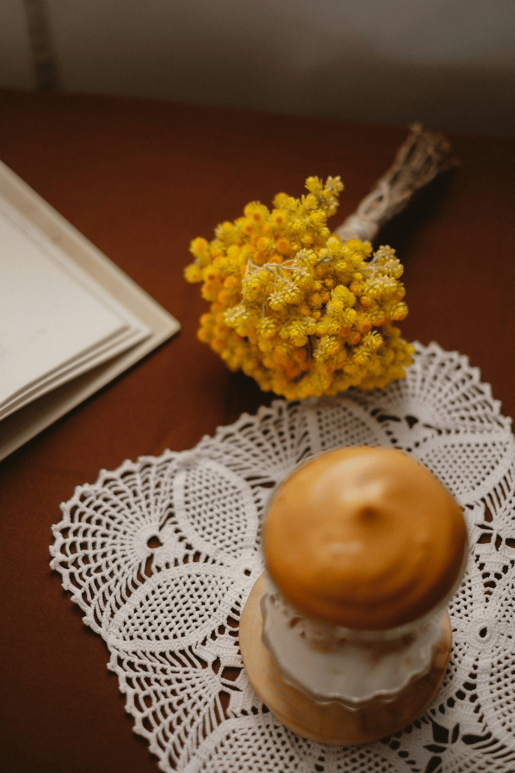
I want to know how far the dried yellow flower bouquet at 300,299 is from the camera.
Options: 16.7 cm | 48.7 cm | 34.1 cm | 23.9 cm
Answer: 34.1 cm
Give the depth of the surface at 219,426 relative to the camera.
Options: 38.7 cm | 22.7 cm | 13.4 cm
Answer: 38.7 cm
What's the z-distance of the surface at 193,547 from the camera?
Options: 35.5 cm | 16.7 cm
Answer: 35.5 cm
